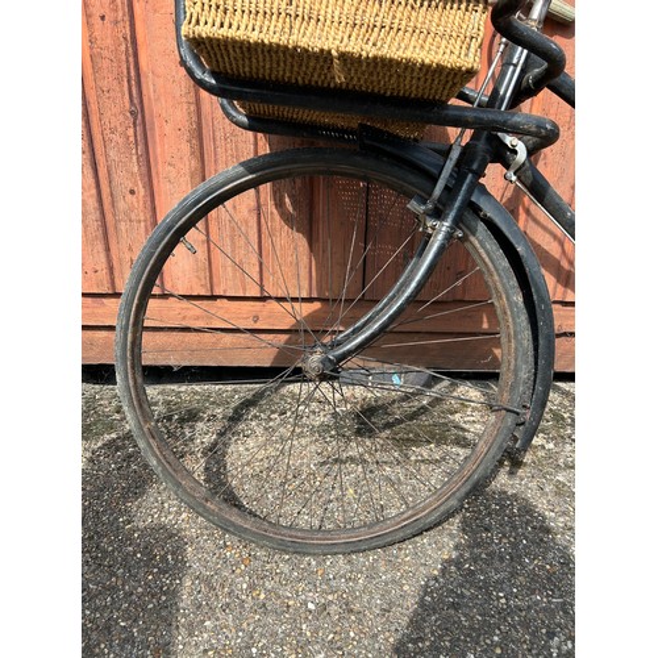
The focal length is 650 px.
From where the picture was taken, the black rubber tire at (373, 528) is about 101cm away.
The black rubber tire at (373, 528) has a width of 61cm.
